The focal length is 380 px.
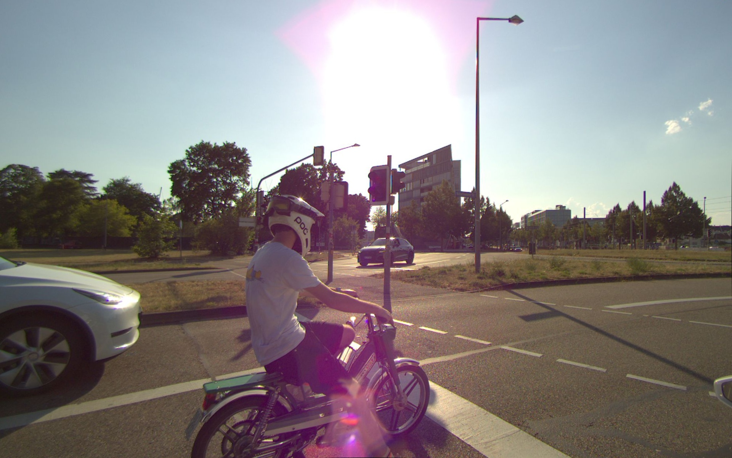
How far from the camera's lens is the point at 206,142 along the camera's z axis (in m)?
69.3

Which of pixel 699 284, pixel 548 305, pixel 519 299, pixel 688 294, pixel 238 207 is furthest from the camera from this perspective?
pixel 238 207

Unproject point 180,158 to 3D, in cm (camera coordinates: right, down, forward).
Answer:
(-3434, -1286, 6865)

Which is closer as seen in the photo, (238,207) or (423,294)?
(423,294)

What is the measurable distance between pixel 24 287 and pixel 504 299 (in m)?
8.29

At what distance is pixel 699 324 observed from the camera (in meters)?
6.36

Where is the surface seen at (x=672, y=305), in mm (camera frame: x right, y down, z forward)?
(6459, 1508, 7978)

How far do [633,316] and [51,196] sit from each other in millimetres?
85557

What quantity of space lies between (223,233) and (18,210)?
206ft

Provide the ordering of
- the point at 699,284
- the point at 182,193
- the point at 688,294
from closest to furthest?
1. the point at 688,294
2. the point at 699,284
3. the point at 182,193

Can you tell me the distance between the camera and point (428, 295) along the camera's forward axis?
28.9 ft

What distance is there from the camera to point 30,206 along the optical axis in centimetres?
6832

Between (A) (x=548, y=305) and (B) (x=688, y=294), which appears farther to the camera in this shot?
(B) (x=688, y=294)

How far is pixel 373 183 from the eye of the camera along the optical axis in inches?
378

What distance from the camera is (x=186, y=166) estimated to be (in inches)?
2824

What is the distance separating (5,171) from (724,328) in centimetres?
9837

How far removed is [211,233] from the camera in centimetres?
3196

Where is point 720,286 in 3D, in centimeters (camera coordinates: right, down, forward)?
(1048, 157, 1120)

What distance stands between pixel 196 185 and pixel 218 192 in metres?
4.15

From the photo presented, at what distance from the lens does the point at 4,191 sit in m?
68.7

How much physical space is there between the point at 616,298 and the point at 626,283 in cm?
370

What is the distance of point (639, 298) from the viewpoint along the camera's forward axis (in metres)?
8.87

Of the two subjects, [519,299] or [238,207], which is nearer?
[519,299]
